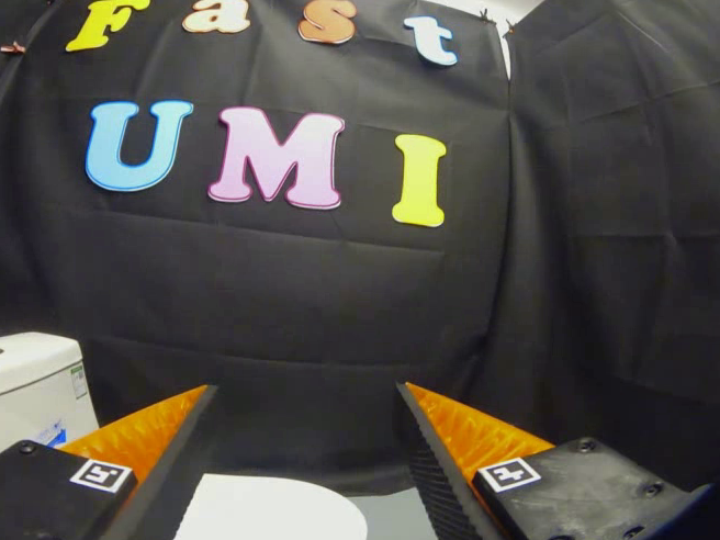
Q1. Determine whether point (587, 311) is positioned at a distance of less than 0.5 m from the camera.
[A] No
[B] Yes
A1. A

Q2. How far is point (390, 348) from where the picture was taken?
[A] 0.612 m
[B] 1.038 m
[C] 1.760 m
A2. B

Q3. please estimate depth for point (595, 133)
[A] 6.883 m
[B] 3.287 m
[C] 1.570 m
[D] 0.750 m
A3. D

